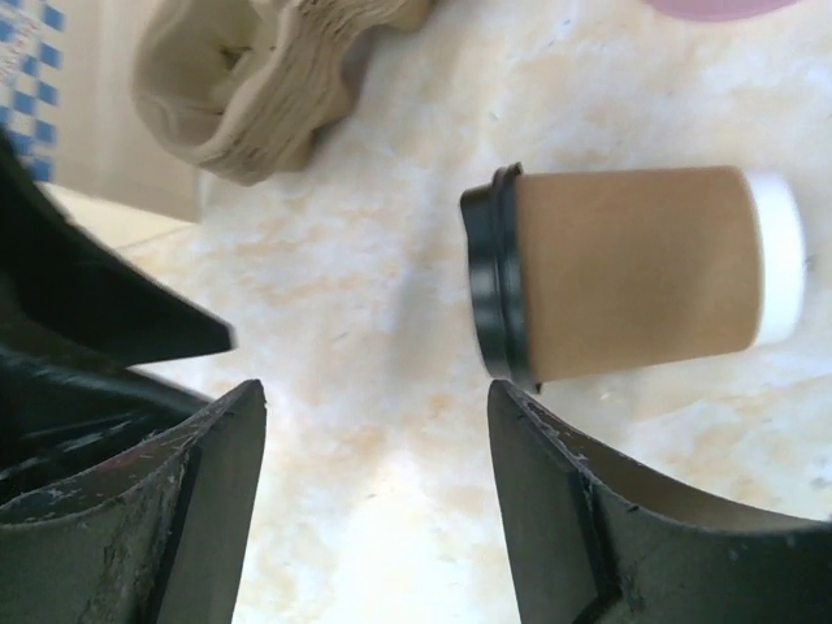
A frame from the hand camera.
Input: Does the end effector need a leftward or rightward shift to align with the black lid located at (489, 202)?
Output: Right.
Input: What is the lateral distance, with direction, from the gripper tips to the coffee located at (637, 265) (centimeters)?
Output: Right 8.4 cm.
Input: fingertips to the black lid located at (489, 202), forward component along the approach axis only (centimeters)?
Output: 7.4 cm.
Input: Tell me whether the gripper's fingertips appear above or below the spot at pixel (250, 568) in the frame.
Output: Above.
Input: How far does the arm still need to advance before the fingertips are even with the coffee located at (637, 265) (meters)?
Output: 0.049 m.
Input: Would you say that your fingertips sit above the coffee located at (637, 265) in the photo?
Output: No.
